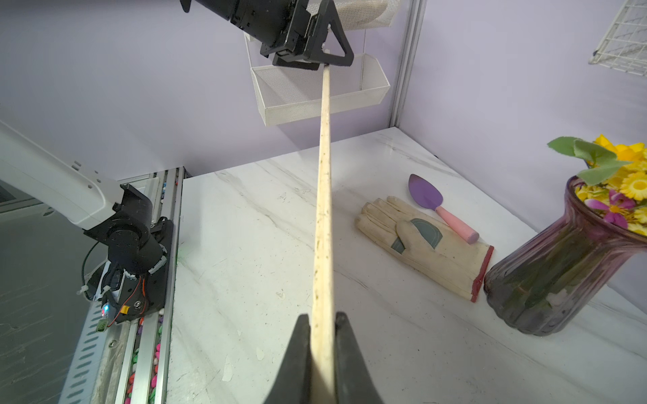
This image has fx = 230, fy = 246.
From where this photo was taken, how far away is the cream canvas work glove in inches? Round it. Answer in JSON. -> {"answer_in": 18}
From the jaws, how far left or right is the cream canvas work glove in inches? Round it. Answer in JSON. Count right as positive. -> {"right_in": 8}
